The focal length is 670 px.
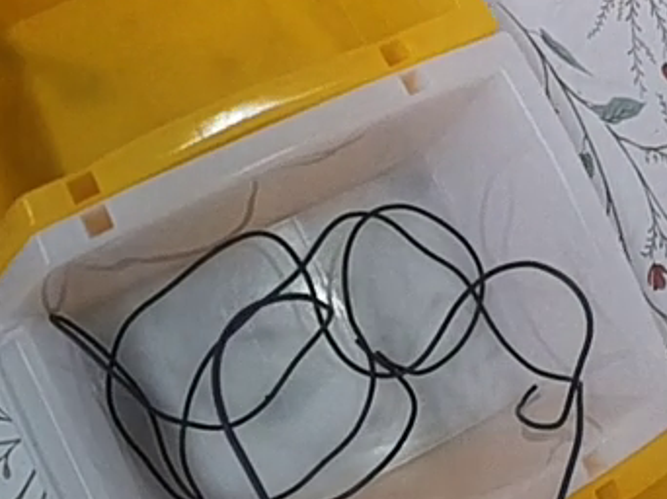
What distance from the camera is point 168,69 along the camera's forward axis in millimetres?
242

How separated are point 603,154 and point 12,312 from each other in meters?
0.233

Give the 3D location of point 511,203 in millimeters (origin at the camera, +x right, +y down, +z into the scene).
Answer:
(55, -14, 200)

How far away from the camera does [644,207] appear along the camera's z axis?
10.42 inches

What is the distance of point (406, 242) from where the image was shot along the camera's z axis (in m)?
0.243

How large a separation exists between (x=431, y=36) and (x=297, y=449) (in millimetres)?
142

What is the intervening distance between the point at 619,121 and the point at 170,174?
7.98 inches

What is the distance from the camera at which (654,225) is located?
26.4cm

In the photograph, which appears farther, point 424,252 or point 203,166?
point 424,252

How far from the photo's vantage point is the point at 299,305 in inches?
9.18

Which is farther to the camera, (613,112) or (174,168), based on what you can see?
(613,112)

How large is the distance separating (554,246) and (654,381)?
0.155 feet

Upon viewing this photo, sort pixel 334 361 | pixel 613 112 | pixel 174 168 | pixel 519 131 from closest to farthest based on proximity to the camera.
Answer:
pixel 174 168 → pixel 519 131 → pixel 334 361 → pixel 613 112

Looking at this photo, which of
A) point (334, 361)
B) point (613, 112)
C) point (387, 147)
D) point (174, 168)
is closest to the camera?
point (174, 168)

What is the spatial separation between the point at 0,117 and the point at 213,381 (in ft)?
0.417

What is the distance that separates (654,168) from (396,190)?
0.396 ft

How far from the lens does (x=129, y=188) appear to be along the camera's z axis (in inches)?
6.14

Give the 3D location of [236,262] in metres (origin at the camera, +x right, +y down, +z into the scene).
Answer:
(-0.034, 0.004, 0.232)

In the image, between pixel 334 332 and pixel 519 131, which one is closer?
pixel 519 131

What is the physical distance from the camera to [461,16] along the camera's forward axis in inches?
7.04

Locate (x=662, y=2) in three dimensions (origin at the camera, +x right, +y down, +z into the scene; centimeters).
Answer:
(16.4, -12.1, 28.8)

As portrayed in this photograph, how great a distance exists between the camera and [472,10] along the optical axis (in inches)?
7.08

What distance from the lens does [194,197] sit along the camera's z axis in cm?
15.8
